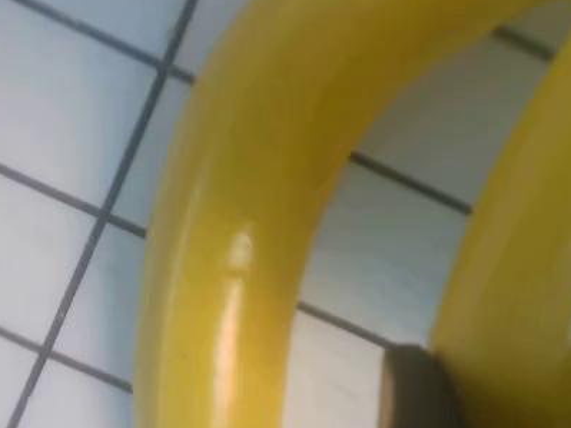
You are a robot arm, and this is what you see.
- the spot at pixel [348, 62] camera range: 17.9 cm
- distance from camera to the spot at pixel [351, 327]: 23.0 cm
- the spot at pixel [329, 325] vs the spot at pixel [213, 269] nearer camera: The spot at pixel [213, 269]
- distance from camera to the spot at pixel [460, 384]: 10.2 cm
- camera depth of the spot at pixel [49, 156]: 22.3 cm
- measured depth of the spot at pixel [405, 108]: 22.0 cm
